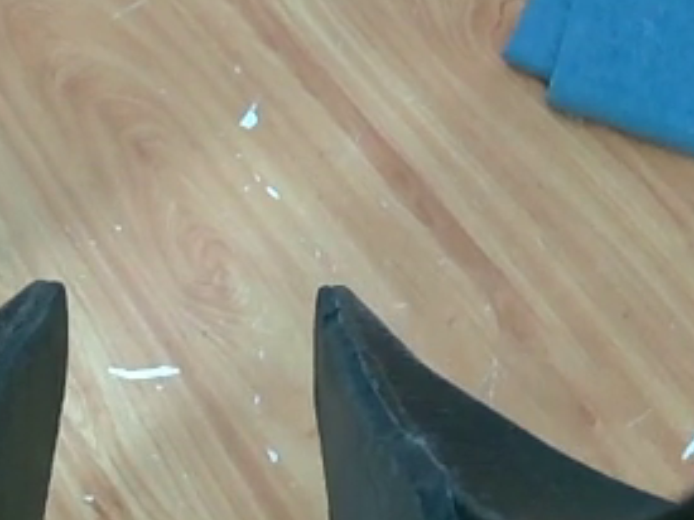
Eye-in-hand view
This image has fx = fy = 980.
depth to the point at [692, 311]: 46.8 cm
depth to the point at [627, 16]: 48.9 cm
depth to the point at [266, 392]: 46.0 cm
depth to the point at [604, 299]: 47.0 cm
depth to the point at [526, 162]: 48.8 cm
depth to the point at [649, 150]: 48.8 cm
